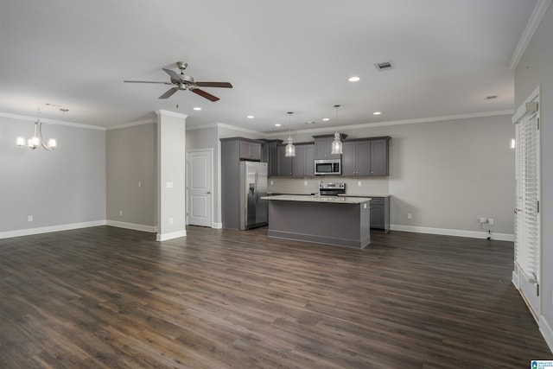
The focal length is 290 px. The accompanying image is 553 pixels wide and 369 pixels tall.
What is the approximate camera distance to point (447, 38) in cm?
292

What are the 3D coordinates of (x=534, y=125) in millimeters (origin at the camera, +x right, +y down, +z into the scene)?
(2519, -574, 2807)

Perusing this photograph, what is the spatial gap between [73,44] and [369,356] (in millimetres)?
4023

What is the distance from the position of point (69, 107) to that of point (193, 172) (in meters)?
3.13

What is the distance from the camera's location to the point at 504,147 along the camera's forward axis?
6.04 metres

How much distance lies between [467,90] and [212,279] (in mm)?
4833

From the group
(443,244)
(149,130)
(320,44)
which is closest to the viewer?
(320,44)

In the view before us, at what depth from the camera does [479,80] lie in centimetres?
418

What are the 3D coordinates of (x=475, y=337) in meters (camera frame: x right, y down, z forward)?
(1.64, 1.26, 2.36)

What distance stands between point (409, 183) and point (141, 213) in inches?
265

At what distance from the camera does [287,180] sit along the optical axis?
8.88 meters

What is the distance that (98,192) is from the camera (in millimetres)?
8023

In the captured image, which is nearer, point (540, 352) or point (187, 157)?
point (540, 352)

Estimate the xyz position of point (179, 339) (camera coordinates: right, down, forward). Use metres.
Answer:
(-0.80, 1.27, 2.36)

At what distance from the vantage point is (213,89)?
14.8 feet

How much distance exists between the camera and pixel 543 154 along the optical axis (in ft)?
8.21

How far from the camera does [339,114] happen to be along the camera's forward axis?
6.37 meters

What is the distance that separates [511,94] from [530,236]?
3131 mm

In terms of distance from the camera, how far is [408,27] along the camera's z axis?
2.70 metres

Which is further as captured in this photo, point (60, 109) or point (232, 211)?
point (232, 211)

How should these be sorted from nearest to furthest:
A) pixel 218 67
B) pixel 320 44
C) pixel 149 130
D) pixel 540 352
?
pixel 540 352 < pixel 320 44 < pixel 218 67 < pixel 149 130

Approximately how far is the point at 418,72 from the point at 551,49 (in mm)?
1622

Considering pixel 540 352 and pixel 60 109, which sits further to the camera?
pixel 60 109
